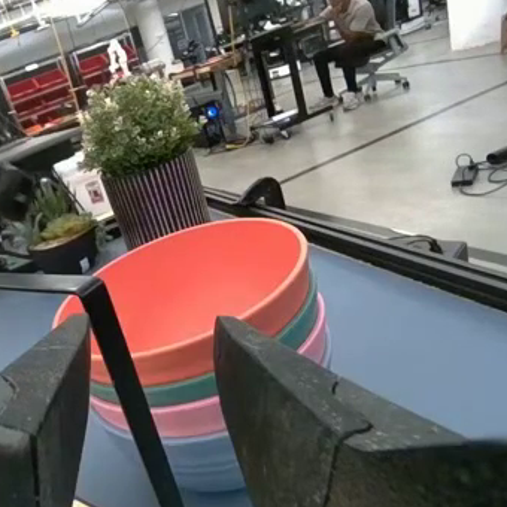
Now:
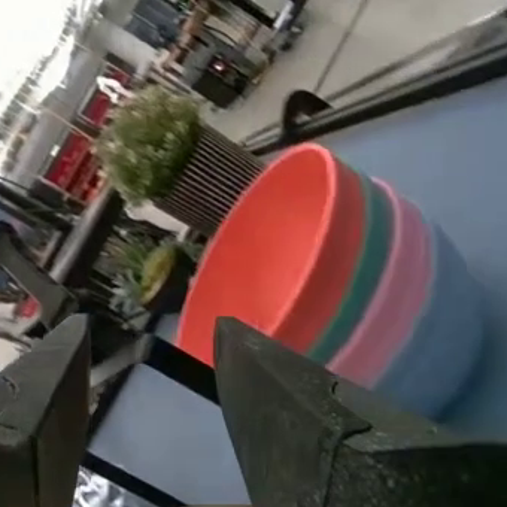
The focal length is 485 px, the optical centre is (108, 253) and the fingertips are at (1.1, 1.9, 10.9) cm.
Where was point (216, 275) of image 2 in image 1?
[129, 272]
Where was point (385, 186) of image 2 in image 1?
[320, 299]
